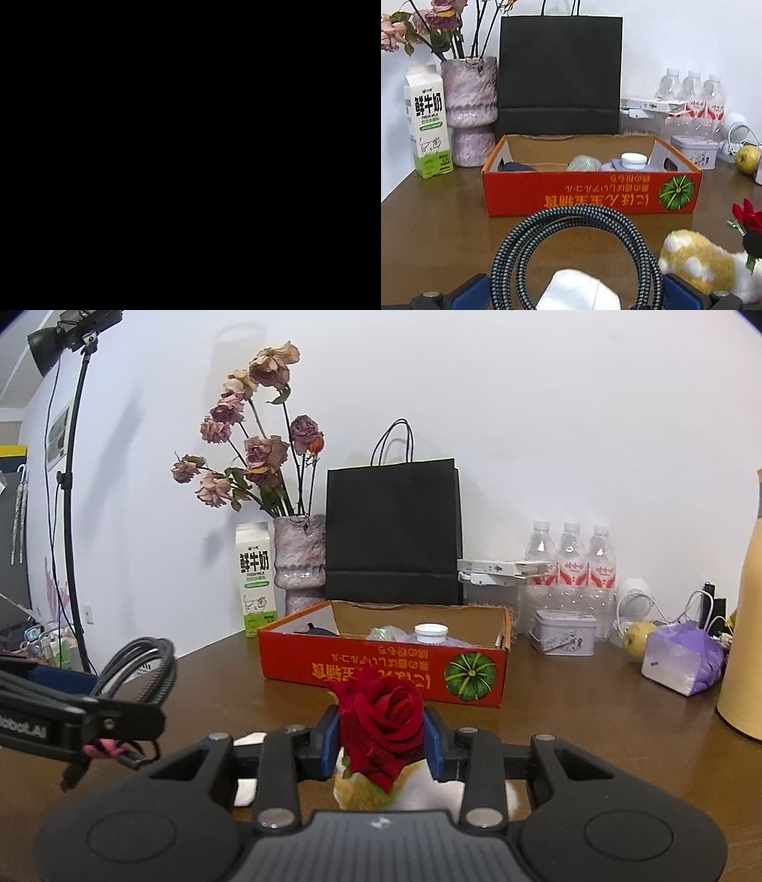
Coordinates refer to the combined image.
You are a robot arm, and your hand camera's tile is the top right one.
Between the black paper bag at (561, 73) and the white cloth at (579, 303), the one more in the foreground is the white cloth.
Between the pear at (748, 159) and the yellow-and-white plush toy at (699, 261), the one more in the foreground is the yellow-and-white plush toy.
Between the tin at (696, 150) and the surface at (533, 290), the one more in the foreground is the surface at (533, 290).
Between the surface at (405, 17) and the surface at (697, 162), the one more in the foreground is the surface at (405, 17).
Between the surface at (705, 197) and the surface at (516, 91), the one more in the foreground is the surface at (705, 197).
